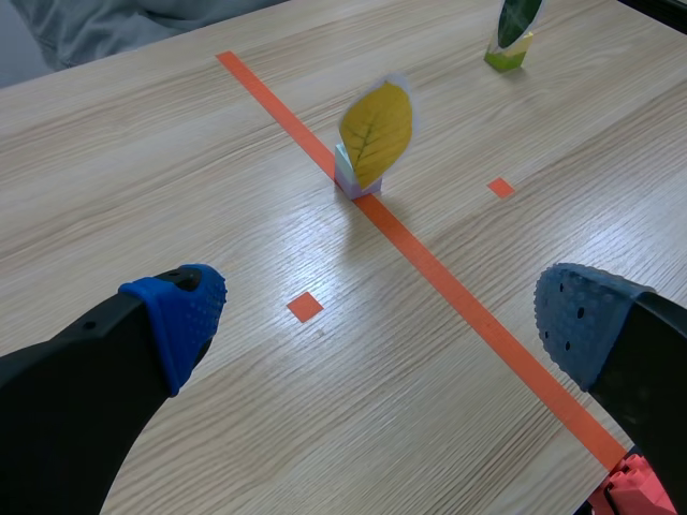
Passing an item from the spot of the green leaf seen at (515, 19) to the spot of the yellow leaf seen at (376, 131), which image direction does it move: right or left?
Left.
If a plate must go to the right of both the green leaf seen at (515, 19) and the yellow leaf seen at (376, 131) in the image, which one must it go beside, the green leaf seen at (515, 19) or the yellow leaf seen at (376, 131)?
The green leaf.
